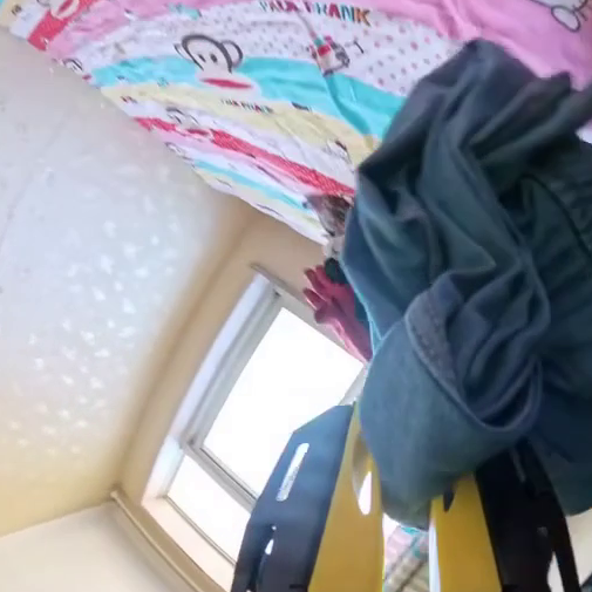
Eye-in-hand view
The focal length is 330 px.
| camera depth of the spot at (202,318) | 189.2 centimetres. |
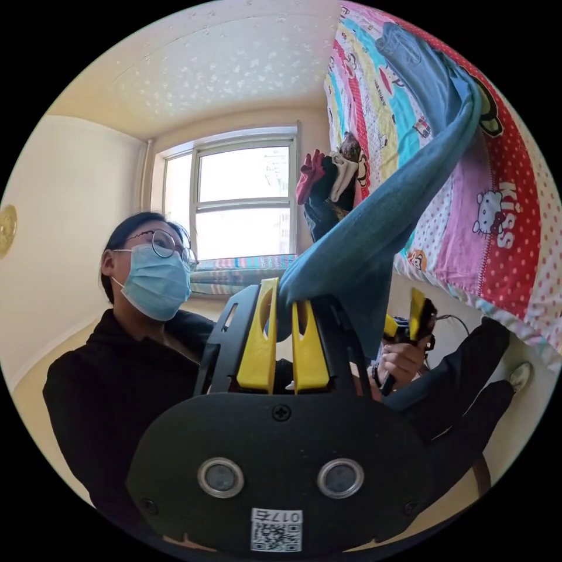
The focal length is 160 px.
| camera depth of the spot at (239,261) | 152.9 centimetres. |
